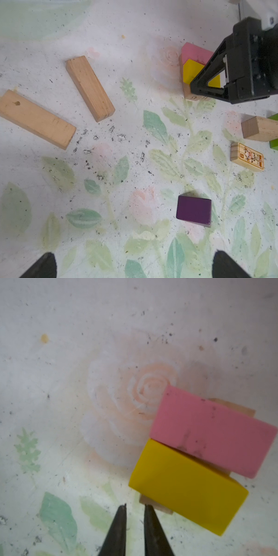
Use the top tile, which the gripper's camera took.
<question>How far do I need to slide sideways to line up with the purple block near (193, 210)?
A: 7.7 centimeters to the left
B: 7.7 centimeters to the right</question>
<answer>B</answer>
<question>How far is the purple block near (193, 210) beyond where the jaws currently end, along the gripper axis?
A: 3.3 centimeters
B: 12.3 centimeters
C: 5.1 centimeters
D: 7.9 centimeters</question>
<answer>B</answer>
